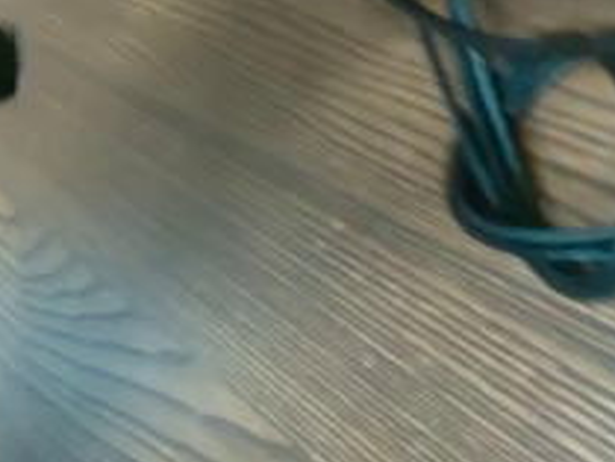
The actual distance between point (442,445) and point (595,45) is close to 127 mm.
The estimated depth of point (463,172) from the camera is 281 mm.
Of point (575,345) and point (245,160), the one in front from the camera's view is point (575,345).
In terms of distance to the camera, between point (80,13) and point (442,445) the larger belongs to point (80,13).
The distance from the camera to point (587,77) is 265 mm.
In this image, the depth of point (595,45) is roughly 263 mm.
